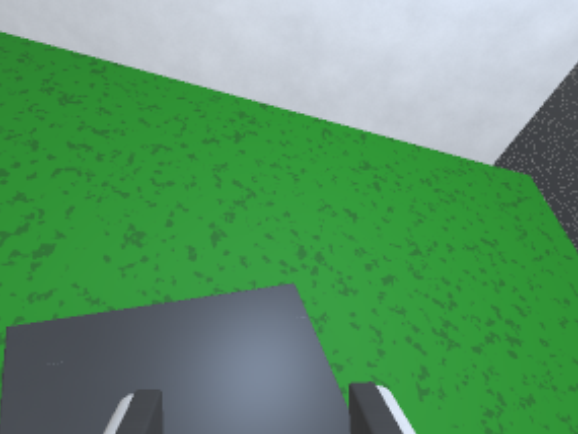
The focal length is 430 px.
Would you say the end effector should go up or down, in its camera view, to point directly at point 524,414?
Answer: down
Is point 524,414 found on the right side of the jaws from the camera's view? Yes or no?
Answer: yes
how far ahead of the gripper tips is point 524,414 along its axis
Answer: about 18.1 cm
